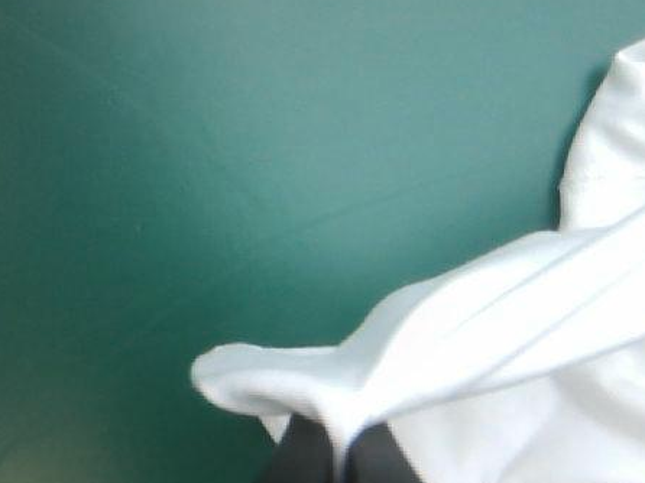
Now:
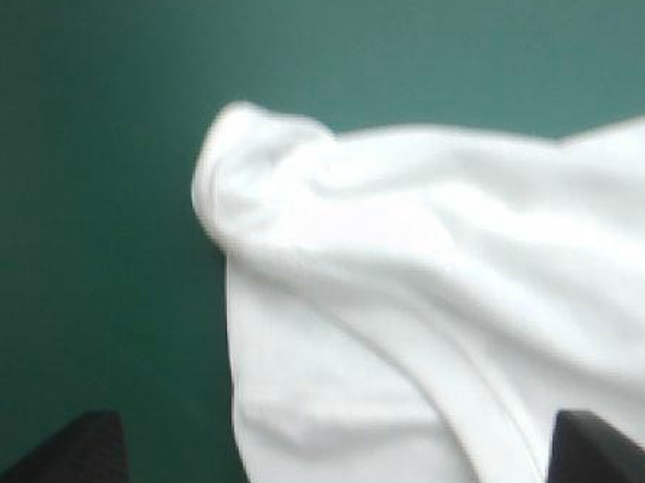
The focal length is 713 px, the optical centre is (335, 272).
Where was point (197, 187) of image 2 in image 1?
out of view
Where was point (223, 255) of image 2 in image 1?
out of view
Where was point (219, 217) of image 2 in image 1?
out of view
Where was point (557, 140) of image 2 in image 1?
out of view
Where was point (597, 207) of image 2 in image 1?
out of view
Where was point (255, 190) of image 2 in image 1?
out of view
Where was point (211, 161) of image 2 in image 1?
out of view
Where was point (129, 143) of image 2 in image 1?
out of view
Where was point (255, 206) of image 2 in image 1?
out of view
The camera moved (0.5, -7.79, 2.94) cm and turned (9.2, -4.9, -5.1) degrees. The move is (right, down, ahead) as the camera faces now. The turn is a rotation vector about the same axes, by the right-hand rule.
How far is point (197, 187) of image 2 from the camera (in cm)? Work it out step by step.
Same point in image 1: out of view, so can't triangulate
Depth by eye ~ 26.5 cm
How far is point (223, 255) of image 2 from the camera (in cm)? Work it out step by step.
Same point in image 1: out of view, so can't triangulate
Depth by eye ~ 26.1 cm
